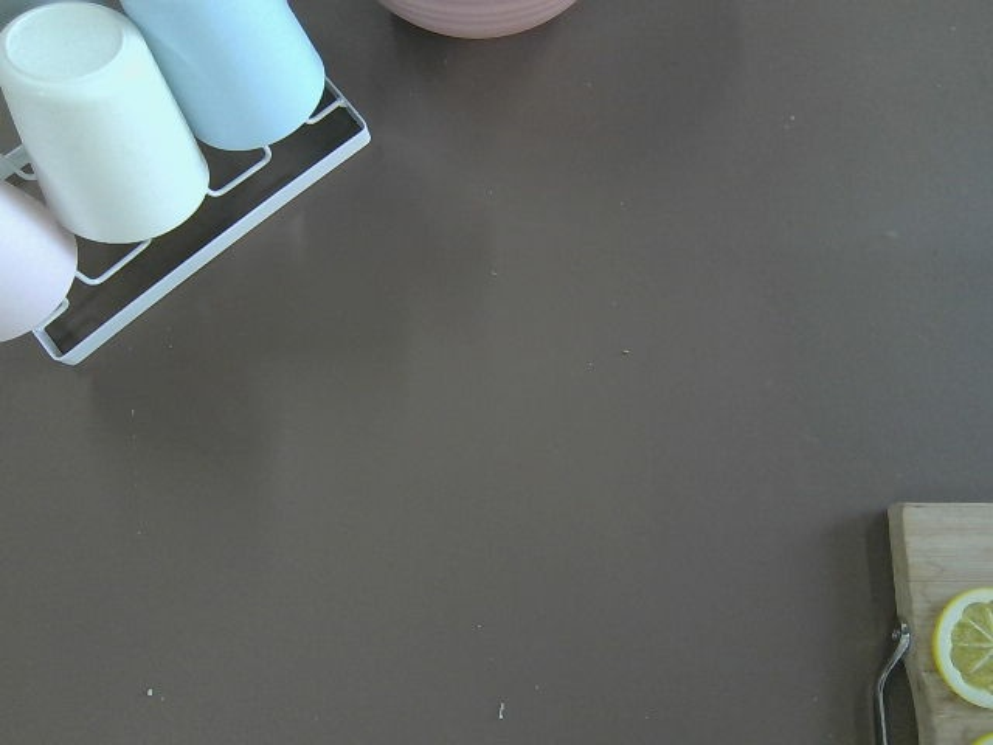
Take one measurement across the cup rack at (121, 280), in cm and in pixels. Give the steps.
True size ≈ 22.9 cm
Edges: (35, 334), (344, 98)
Size in pixels = √((344 − 35)² + (334 − 98)²) = 389 px
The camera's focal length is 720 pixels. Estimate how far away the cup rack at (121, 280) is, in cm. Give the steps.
Distance from the camera = focal length × true size ÷ size in pixels = 720 × 22.9 ÷ 389 = 42.4 cm
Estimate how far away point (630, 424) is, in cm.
41.1
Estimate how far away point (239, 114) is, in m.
0.339
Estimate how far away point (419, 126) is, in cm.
45.0
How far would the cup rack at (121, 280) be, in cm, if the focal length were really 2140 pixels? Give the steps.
Distance from the camera = focal length × true size ÷ size in pixels = 2140 × 22.9 ÷ 389 = 126.0 cm
